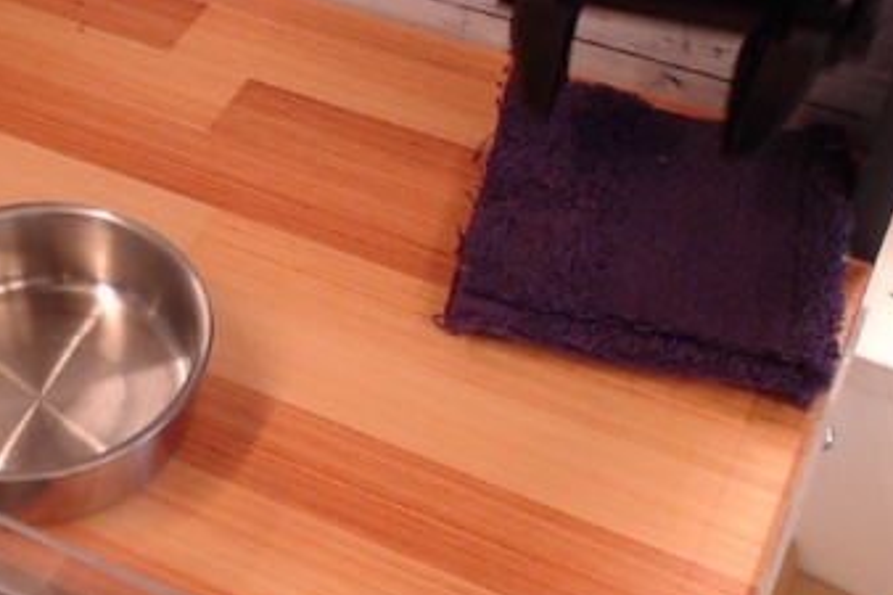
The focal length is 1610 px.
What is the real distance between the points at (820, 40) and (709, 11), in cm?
2.9
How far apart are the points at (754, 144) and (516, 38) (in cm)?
7.2
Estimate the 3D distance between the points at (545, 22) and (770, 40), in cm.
5.8
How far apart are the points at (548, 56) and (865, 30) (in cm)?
8.1
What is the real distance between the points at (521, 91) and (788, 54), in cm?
7.3
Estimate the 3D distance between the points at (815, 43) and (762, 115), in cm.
2.8
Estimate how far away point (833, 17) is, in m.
0.42
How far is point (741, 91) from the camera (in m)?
0.45
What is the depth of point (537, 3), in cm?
42.7
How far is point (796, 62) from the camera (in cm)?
41.7
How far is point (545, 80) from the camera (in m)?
0.45
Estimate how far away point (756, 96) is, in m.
0.43
